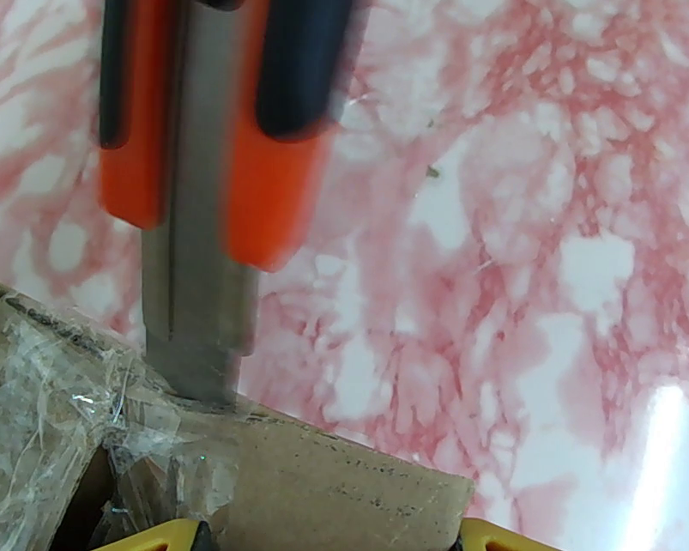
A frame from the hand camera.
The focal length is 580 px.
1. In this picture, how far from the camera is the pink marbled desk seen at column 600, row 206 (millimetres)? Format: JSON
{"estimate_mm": 282}
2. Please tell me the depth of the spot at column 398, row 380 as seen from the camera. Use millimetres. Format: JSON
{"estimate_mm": 254}
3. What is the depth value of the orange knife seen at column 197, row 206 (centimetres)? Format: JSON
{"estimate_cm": 7.4}
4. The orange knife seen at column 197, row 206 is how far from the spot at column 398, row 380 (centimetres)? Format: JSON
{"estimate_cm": 19.4}
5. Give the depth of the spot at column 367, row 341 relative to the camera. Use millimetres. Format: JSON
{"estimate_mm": 262}
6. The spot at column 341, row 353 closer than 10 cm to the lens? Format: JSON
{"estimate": false}
